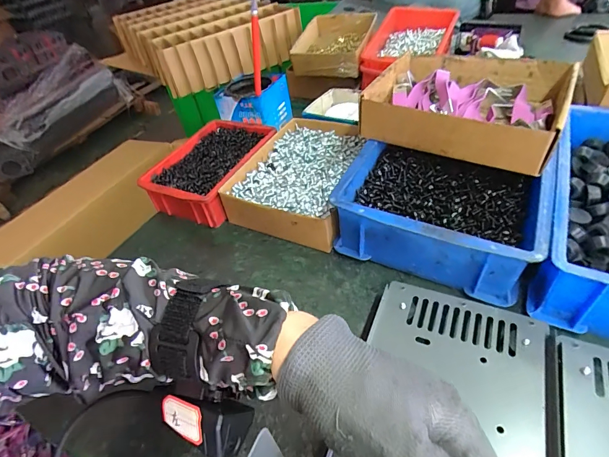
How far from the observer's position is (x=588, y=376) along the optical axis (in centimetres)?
29.9

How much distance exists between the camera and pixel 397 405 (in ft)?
0.51

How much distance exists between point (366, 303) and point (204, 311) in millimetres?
220

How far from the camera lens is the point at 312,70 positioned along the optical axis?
702mm

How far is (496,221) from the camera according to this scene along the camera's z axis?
15.83 inches

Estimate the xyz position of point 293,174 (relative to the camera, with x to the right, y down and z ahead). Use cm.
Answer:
(-1.7, -7.8, 51.6)

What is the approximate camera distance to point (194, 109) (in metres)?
0.96

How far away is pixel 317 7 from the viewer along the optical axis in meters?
1.42

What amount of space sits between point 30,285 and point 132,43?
97.4 cm

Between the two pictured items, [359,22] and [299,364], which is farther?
[359,22]

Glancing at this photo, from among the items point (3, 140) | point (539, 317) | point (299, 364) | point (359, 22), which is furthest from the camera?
point (3, 140)

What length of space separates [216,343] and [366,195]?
0.935 feet

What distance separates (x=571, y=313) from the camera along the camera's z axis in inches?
13.29

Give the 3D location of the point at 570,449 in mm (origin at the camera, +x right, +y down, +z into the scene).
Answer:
(191, 158, 261)

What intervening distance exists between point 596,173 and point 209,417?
471mm

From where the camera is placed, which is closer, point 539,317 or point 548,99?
point 539,317

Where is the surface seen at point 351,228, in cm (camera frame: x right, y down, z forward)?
(5.2, 0.0, 39.7)

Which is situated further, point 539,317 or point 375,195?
point 375,195

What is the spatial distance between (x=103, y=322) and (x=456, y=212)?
0.38m

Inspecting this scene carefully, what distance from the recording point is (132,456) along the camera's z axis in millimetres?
308

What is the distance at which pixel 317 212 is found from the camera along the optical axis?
428mm

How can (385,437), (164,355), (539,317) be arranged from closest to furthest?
(385,437)
(164,355)
(539,317)

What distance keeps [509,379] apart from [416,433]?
0.20m
